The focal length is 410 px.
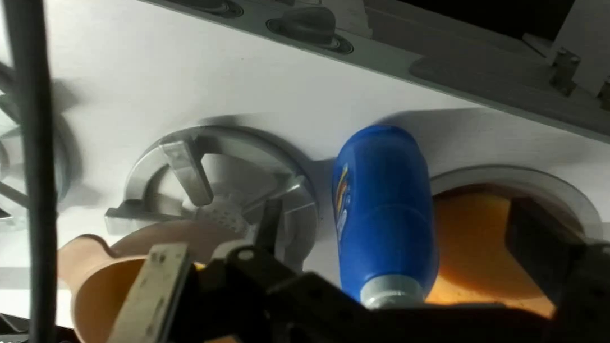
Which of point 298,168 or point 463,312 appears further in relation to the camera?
point 298,168

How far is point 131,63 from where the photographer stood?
0.23 metres

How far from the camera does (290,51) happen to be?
22.1 centimetres

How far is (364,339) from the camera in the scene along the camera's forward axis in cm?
7.8

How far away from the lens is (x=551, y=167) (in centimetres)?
24.3

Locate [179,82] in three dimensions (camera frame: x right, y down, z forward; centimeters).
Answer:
(-7.0, -5.0, 23.6)

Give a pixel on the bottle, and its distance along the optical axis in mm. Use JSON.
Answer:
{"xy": [383, 193], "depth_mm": 190}

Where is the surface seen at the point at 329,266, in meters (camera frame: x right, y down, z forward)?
(0.018, 0.069, 0.300)

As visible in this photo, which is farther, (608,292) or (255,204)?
(255,204)

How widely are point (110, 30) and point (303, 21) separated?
10.9 centimetres

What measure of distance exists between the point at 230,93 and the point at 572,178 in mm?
213

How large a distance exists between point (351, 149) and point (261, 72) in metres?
0.07

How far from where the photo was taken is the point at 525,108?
24.1 centimetres

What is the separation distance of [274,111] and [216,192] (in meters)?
0.06

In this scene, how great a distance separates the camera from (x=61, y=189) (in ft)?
0.90

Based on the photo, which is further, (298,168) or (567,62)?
(567,62)

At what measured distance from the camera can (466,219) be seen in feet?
0.85

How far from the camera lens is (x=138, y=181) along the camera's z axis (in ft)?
0.87
